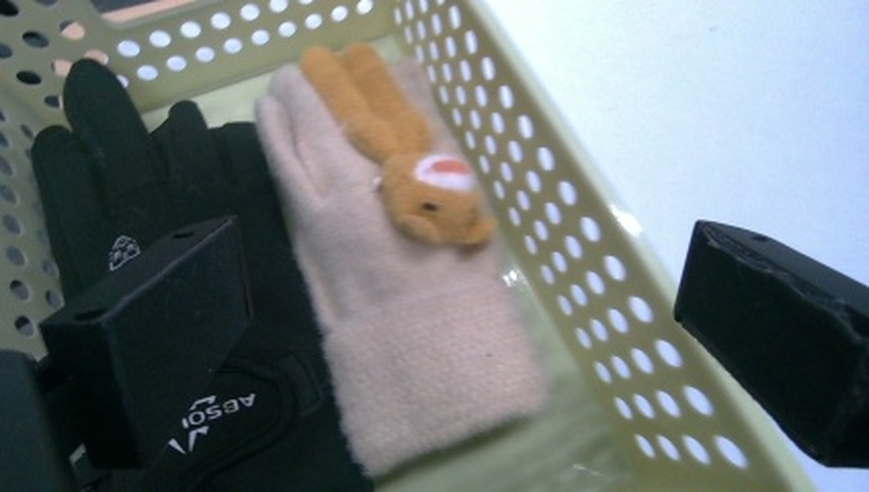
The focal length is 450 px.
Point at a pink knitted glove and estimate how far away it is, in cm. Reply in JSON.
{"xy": [410, 326], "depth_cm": 16.0}
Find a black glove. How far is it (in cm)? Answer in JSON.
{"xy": [111, 175], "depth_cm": 19.1}
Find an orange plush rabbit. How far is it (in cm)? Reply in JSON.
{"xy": [410, 165], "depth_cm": 16.8}
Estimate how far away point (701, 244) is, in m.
0.085
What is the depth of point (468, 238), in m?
0.173
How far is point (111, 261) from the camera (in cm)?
17.7
